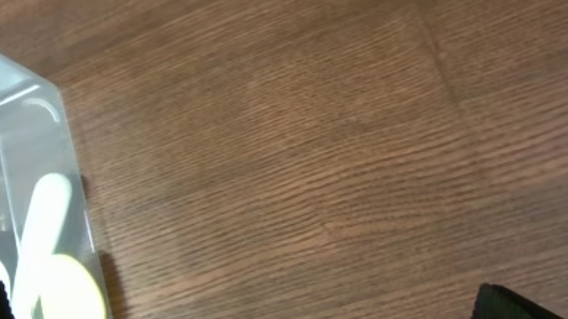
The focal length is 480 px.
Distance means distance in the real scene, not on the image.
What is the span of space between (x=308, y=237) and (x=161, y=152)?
90 mm

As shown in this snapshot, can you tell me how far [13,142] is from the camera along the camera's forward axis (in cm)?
27.2

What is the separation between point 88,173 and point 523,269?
0.715 ft

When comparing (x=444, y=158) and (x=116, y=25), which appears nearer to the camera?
(x=444, y=158)

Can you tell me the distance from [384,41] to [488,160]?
7.4 cm

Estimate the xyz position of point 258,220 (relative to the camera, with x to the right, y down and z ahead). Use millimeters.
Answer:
(-13, 30, 236)

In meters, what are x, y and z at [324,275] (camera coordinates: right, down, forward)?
(0.018, 0.053, 0.225)

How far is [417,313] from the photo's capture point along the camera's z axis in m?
0.215

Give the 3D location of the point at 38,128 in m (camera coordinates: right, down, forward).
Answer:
(-0.146, -0.019, 0.270)

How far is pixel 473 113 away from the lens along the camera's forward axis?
224 mm

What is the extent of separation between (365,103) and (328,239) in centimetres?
6.8

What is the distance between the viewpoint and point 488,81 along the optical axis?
0.225 meters

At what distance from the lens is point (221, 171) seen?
244mm

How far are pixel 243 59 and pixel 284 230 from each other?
0.303 feet

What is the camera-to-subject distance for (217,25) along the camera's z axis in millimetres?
258

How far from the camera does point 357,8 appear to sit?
0.244m

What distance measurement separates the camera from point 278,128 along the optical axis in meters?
0.242

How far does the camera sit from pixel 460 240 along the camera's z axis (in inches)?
8.53

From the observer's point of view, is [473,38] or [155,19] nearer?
[473,38]

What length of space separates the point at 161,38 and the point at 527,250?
209 millimetres

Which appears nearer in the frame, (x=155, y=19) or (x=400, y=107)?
(x=400, y=107)
